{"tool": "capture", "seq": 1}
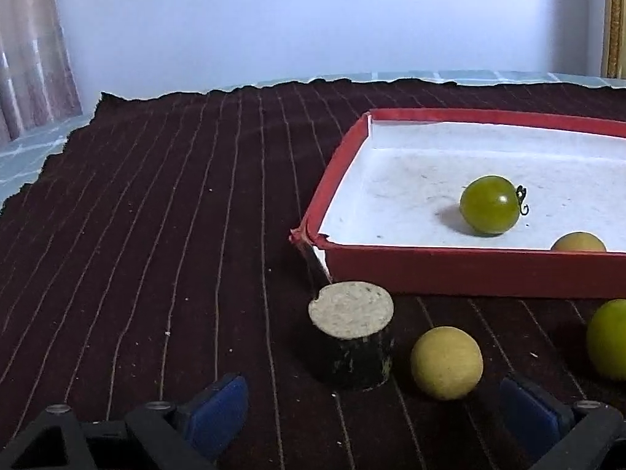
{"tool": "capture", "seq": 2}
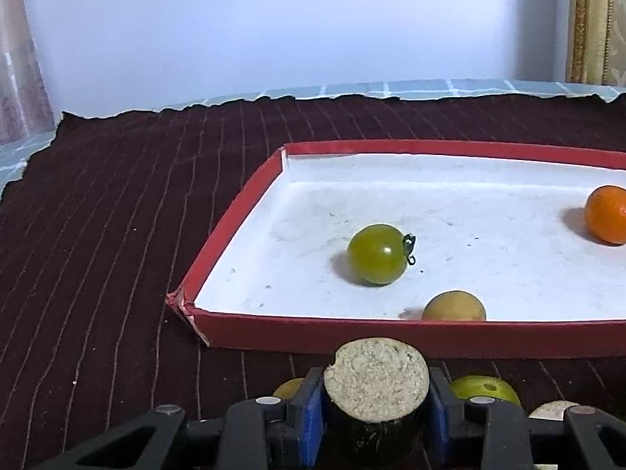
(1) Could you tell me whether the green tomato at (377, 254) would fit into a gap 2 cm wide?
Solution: No
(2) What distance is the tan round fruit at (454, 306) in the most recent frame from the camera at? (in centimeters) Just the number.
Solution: 21.0
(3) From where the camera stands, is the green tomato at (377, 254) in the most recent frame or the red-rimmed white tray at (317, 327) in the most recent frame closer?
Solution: red-rimmed white tray
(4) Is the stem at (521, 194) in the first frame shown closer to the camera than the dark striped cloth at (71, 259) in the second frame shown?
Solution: Yes
